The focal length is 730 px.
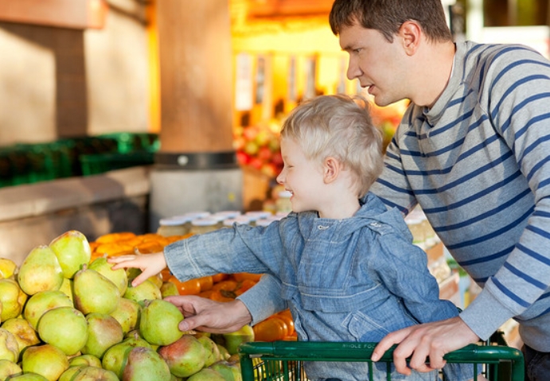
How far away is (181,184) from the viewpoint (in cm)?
582

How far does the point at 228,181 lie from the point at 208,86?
79 centimetres

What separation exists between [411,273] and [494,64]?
0.58 metres

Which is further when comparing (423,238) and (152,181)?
(152,181)

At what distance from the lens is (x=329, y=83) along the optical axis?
10.5m

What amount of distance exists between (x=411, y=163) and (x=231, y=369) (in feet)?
2.69

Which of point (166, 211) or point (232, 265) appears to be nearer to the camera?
point (232, 265)

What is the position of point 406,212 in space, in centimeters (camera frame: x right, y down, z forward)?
(42, 7, 233)

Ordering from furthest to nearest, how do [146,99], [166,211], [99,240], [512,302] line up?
[146,99], [166,211], [99,240], [512,302]

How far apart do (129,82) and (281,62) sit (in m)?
2.99

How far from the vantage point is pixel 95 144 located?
966cm

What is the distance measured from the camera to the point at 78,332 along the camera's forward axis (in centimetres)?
189

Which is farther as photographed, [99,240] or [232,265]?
[99,240]

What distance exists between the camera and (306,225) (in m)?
1.89

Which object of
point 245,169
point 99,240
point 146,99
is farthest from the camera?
point 146,99

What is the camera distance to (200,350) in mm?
1989

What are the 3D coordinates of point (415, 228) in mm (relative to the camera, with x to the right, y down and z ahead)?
(676, 183, 3502)

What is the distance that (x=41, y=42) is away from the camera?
1029 centimetres

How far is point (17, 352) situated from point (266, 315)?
2.26 feet

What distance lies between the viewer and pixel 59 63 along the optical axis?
34.7 feet

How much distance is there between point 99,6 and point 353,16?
7.91 metres

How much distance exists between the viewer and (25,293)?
2.06 meters

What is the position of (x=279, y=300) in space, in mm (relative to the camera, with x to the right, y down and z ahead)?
(14, 323, 2145)
